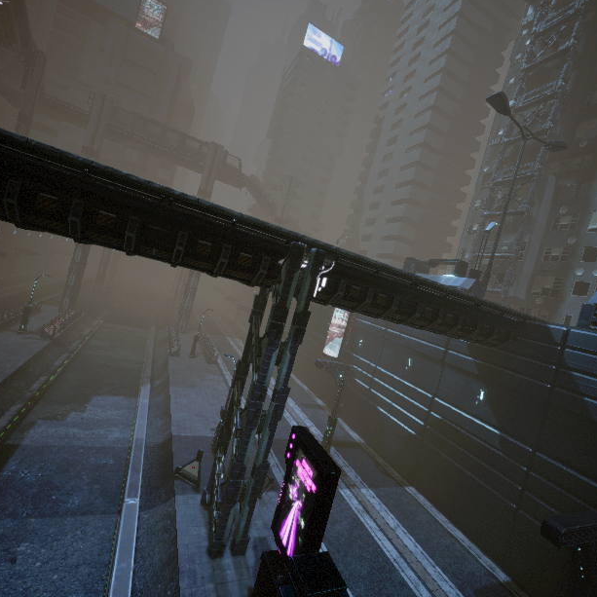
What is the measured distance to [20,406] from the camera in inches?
717

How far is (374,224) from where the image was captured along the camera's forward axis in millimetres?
55266

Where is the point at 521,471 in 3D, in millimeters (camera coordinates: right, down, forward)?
(10727, 8310, 15109)

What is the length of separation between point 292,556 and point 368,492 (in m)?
12.3

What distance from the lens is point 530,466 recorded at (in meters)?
15.1

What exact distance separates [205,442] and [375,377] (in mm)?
13977

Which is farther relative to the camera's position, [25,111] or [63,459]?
[25,111]

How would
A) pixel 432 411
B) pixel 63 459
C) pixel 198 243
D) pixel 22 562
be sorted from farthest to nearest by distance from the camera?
pixel 432 411, pixel 63 459, pixel 22 562, pixel 198 243

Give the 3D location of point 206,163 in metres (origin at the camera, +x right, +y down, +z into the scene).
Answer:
(-15.14, -22.50, 51.28)

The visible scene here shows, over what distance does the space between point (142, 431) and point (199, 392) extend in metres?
6.97

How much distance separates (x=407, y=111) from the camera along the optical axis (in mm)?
53491

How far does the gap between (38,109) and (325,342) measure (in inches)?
2166

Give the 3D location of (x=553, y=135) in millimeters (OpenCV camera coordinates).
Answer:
(24466, -15619, 29522)

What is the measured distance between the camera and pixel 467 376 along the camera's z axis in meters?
18.8

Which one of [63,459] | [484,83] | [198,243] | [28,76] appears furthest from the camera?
[484,83]

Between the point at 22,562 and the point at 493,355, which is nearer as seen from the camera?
the point at 22,562

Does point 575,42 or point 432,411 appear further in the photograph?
point 575,42

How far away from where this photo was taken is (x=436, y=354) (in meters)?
20.8

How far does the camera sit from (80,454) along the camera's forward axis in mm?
16759

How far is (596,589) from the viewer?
40.3 feet

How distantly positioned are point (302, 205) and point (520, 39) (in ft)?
153

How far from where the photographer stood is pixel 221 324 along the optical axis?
5885 centimetres

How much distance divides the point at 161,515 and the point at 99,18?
81.4m
